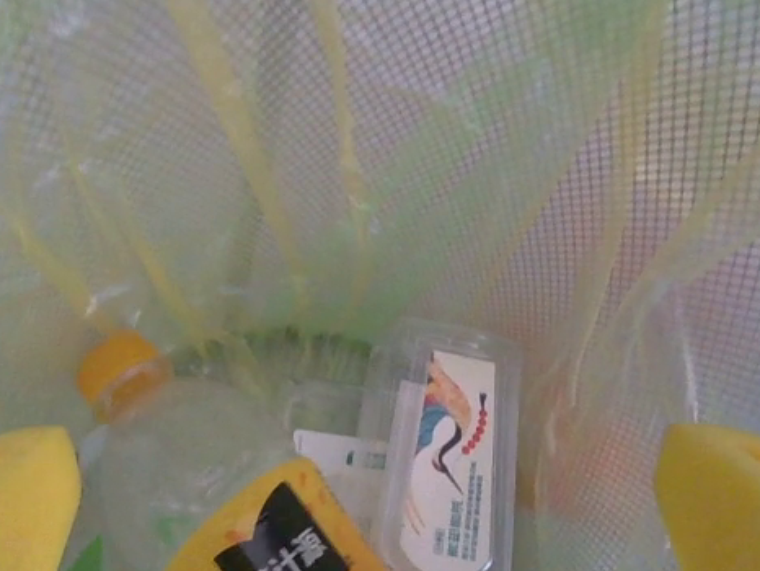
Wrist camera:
<question>Does a push to the right in the image carry the crane label at [447, 465] toward or away from the yellow label at [258, 542]? Answer in JSON.</question>
<answer>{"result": "away from"}</answer>
<question>To set a cup at the far right of the pair in the image, next to which object should it go, the crane label at [447, 465] or the yellow label at [258, 542]? Answer in JSON.</question>
<answer>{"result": "the crane label"}</answer>
